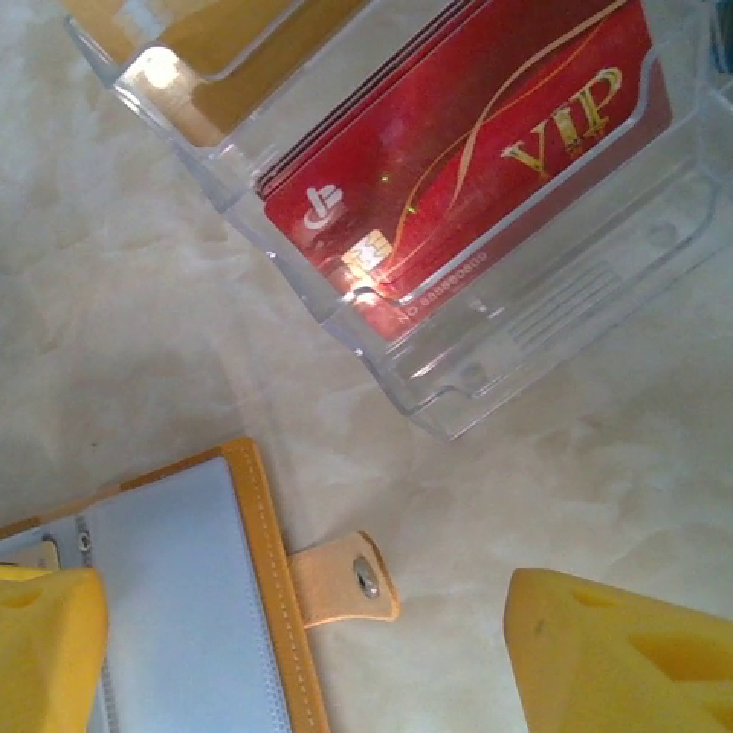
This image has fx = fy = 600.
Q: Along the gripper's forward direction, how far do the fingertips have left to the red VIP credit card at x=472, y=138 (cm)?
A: 7.0
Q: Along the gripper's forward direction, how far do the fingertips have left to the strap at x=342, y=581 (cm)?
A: 6.6
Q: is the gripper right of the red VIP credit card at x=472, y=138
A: Nope.
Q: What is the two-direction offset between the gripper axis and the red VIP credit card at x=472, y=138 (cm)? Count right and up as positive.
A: [3.6, 6.2]
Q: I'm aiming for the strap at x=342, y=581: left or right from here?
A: right
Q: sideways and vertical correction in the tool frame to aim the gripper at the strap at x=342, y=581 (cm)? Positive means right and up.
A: [1.1, -6.1]
